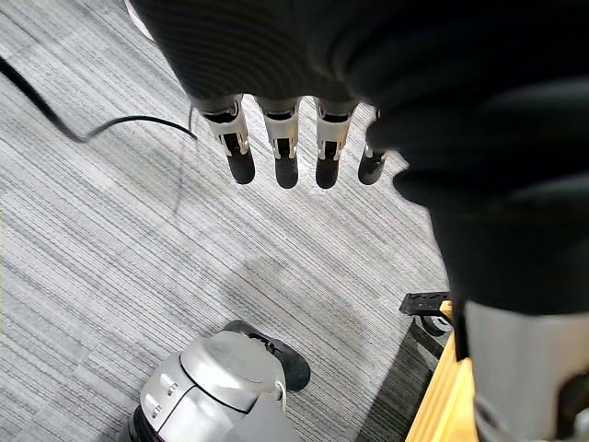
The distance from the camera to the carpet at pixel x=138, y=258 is 20 inches.
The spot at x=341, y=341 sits 23 inches from the camera.
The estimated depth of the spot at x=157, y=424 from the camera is 7 inches.
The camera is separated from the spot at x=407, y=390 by 24 inches.
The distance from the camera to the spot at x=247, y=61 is 3 inches.
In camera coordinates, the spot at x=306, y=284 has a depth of 23 inches.
